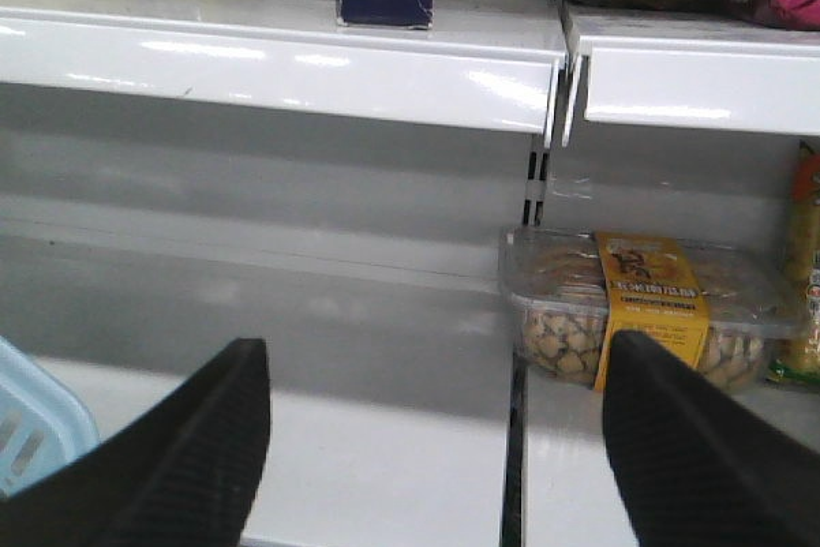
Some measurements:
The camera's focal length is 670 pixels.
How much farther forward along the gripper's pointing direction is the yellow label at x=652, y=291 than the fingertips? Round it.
around 15 in
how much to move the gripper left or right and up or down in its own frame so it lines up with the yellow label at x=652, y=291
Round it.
7 in to the right, then 7 in down
